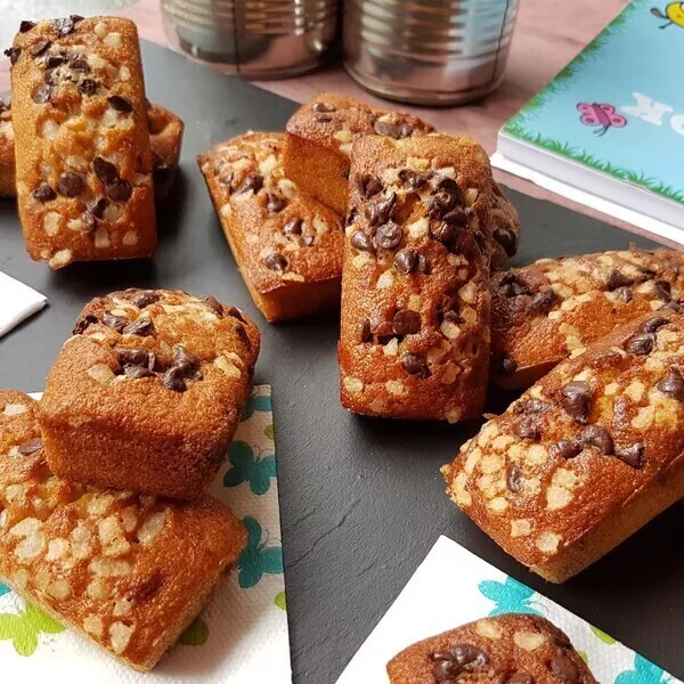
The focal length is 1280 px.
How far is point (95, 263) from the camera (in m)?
0.417
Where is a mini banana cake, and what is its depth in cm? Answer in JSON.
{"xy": [148, 392], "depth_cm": 32.6}
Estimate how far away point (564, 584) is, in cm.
33.9
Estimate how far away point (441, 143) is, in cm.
37.3
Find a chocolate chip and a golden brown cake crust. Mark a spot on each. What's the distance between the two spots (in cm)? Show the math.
Chocolate chip: pixel (577, 400), depth ≈ 32.8 cm
Golden brown cake crust: pixel (416, 279), depth ≈ 35.8 cm
Offset across the image ≈ 5.1 cm
Depth offset = 35.8 − 32.8 = 3.0 cm
Total distance = √(offset across the image² + depth offset²) = √(5.1² + 3.0²) = 5.9 cm
